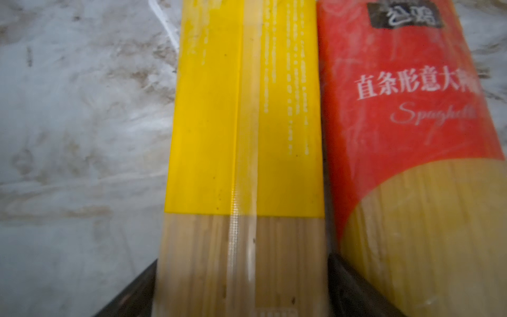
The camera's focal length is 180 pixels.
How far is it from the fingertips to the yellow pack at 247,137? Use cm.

6

